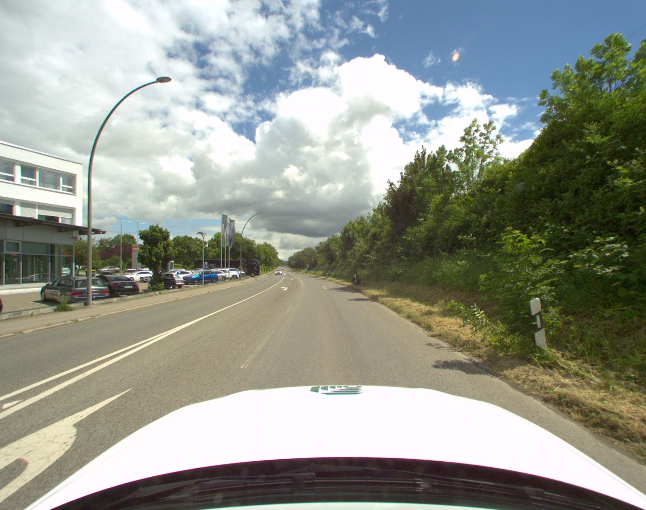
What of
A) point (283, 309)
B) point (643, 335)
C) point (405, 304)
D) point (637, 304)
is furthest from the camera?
point (283, 309)

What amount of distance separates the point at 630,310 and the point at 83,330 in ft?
39.6

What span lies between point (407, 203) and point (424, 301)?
1218cm

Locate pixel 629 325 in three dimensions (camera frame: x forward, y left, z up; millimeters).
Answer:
(4387, -4431, -1009)

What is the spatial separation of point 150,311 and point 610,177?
15.2m

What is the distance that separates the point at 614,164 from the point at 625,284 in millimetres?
2819

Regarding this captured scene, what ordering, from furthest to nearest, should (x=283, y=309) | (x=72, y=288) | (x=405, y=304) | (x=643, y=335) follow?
(x=72, y=288), (x=283, y=309), (x=405, y=304), (x=643, y=335)

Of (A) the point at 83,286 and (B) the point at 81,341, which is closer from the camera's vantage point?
(B) the point at 81,341

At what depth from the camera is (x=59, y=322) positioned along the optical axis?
32.7 feet

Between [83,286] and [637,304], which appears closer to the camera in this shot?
[637,304]

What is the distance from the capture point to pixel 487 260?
30.9 ft

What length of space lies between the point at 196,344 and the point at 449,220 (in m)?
11.5

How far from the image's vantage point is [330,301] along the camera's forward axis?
14396 millimetres

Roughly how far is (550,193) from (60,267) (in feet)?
122

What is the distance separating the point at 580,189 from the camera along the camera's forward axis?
7.20 m

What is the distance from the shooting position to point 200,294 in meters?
21.5

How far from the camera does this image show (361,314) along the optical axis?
10064mm

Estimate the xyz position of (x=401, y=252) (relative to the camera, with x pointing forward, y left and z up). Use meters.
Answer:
(19.58, -4.96, 0.17)

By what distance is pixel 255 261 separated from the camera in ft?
218

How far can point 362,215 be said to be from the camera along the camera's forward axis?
1687 inches

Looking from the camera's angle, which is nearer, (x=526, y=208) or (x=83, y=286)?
(x=526, y=208)

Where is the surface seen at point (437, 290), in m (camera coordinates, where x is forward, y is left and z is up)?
(11.66, -4.34, -1.33)

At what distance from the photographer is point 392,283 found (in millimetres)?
18952
